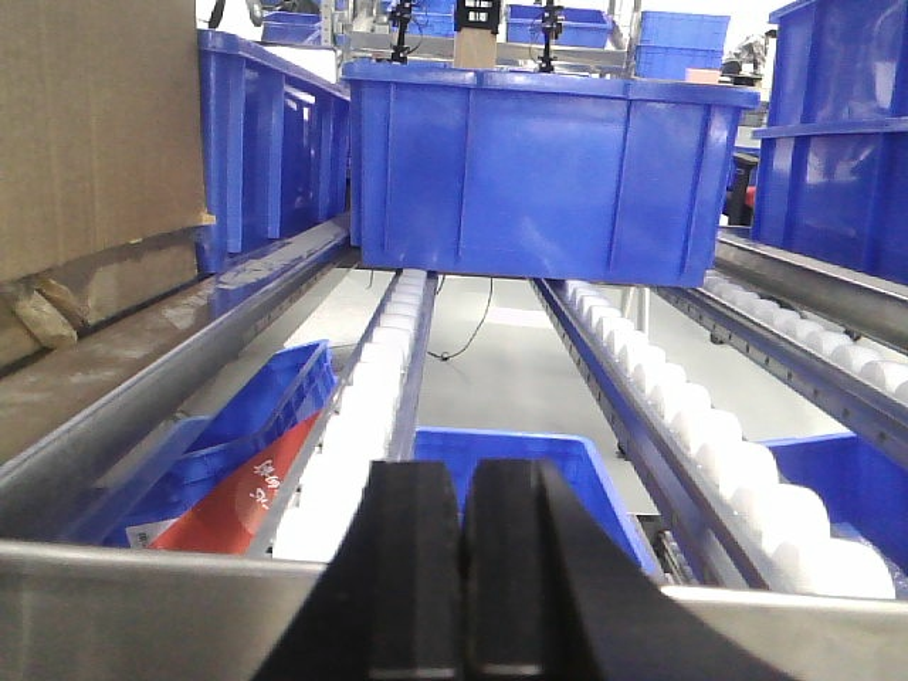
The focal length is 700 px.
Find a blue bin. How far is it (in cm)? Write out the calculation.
Location: (546, 156)
Opposite edges: (351, 161), (724, 190)
Span in the image = sqrt((724 - 351)^2 + (190 - 161)^2) = 374 px
Real span: about 33.9 cm
Depth = focal length * real span / span in the image = 700 * 33.9 / 374 = 63.4 cm
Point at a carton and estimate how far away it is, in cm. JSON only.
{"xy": [92, 126], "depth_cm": 33.7}
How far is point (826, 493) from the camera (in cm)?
90.0
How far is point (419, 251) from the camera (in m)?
0.671
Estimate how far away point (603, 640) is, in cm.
6.7
